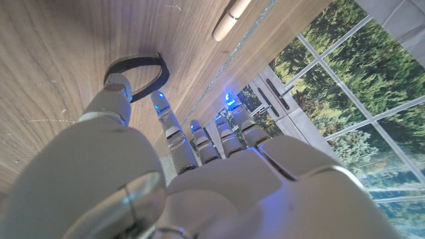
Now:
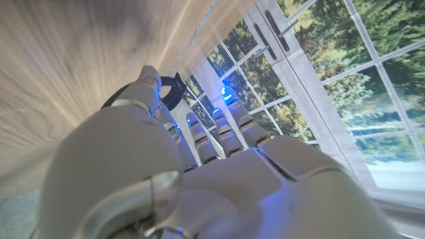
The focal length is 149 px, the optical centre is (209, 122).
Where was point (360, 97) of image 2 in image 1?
[367, 154]
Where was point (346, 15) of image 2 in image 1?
[333, 83]
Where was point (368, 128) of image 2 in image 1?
[388, 190]
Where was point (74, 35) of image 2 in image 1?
[126, 74]
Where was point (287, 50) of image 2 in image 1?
[287, 108]
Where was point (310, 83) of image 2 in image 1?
[313, 138]
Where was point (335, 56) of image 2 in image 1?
[331, 114]
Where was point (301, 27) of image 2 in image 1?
[297, 91]
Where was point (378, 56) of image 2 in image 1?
[371, 115]
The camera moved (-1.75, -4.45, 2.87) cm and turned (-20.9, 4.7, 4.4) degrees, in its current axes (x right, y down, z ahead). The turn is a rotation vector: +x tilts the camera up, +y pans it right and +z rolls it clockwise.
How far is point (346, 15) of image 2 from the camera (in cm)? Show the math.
Same point in image 1: (333, 83)
Lens distortion: small, but non-square pixels can throw off triangulation
Depth ≈ 33.9 cm
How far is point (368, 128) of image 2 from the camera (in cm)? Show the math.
Same point in image 1: (388, 190)
Lens distortion: small, but non-square pixels can throw off triangulation
Depth ≈ 42.9 cm
